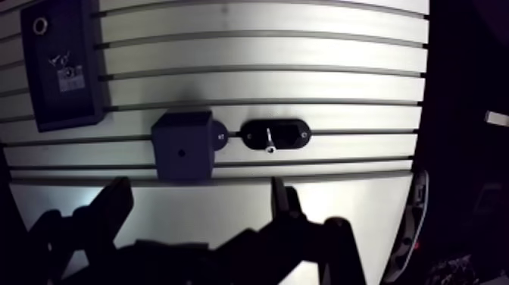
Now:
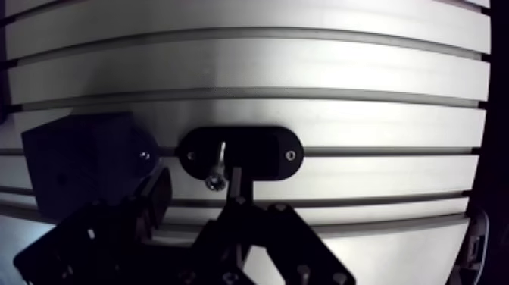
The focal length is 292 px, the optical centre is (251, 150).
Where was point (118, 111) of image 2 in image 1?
[202, 111]
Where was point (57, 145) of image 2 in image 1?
[179, 134]
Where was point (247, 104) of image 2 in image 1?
[280, 107]
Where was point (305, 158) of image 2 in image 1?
[312, 136]
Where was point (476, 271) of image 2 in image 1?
[422, 209]
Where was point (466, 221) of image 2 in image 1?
[411, 175]
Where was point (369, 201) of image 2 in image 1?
[348, 160]
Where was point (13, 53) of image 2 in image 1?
[112, 70]
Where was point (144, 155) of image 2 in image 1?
[220, 137]
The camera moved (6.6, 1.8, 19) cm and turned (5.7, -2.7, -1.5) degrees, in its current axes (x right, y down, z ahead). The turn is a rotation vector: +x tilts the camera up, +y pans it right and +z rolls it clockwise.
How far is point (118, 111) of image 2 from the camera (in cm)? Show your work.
In image 1: (202, 111)
Lens distortion: too large to triangulate
Estimated depth: about 23.8 cm
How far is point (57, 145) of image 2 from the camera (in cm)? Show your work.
In image 1: (179, 134)
Lens distortion: too large to triangulate
Estimated depth: about 17.8 cm
